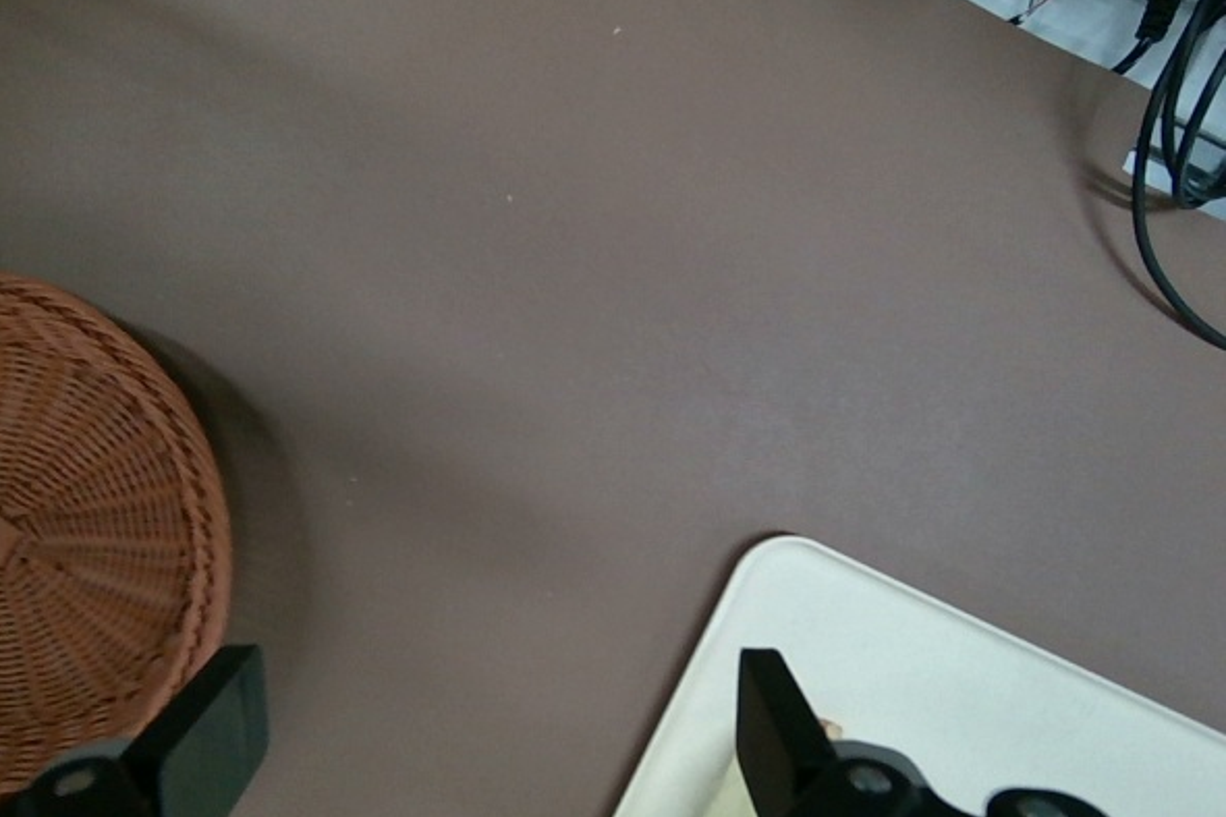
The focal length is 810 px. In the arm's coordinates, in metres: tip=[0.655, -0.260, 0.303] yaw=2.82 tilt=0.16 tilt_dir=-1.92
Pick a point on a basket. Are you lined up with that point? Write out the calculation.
Basket: pixel (46, 538)
Going straight down, the gripper lands at: (541, 491)
Gap right in the picture ~ -0.276 m
Gap up in the picture ~ -0.022 m
Picture right, in the arm's axes = (cos(yaw), sin(yaw)) = (cos(2.82), sin(2.82)) = (-0.949, 0.316)
Picture up, in the arm's axes = (-sin(yaw), cos(yaw)) = (-0.316, -0.949)
Move = gap right * picture right + gap up * picture up = -0.276 * (-0.949, 0.316) + (-0.022) * (-0.316, -0.949) = (0.269, -0.066) m
New position = tip + move = (0.655, -0.260) + (0.269, -0.066) = (0.924, -0.326) m
Distance to move = sqrt(0.269**2 + (-0.066)**2) = 0.277 m
Lined up (within 0.02 m)? 0.277 >= 0.02, so no
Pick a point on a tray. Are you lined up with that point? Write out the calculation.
Tray: pixel (936, 679)
Going straight down, the gripper lands at: (541, 491)
Gap right in the picture ~ 0.228 m
Gap up in the picture ~ -0.112 m
Picture right, in the arm's axes = (cos(yaw), sin(yaw)) = (cos(2.82), sin(2.82)) = (-0.949, 0.316)
Picture up, in the arm's axes = (-sin(yaw), cos(yaw)) = (-0.316, -0.949)
Move = gap right * picture right + gap up * picture up = 0.228 * (-0.949, 0.316) + (-0.112) * (-0.316, -0.949) = (-0.181, 0.178) m
New position = tip + move = (0.655, -0.260) + (-0.181, 0.178) = (0.474, -0.082) m
Distance to move = sqrt((-0.181)**2 + 0.178**2) = 0.254 m
Lined up (within 0.02 m)? 0.254 >= 0.02, so no
